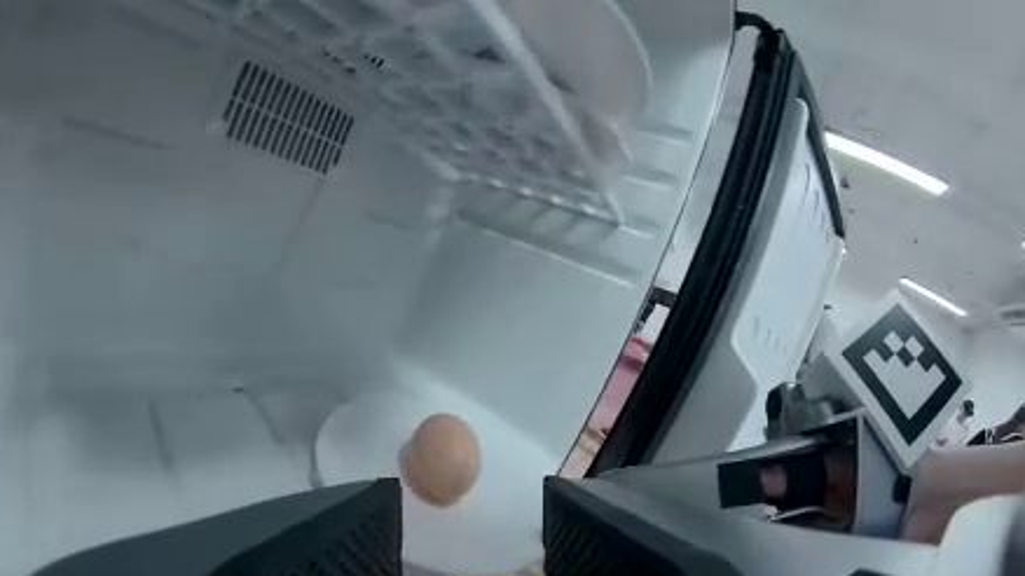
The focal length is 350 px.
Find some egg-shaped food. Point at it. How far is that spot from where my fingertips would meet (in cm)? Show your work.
Where the fingertips would meet: pixel (496, 463), depth ≈ 11.0 cm
Egg-shaped food: pixel (441, 457), depth ≈ 18.5 cm
Forward = object depth − fingertip depth = 18.5 − 11.0 = 7.5 cm
Right of the fingertips ≈ -2.5 cm
Down from the fingertips ≈ 3.3 cm
Total distance = √(forward² + right² + down²) = √(7.5² + (-2.5)² + 3.3²) = 8.6 cm
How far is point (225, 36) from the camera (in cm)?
14.9
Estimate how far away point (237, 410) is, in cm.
19.0
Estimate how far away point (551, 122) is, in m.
0.137
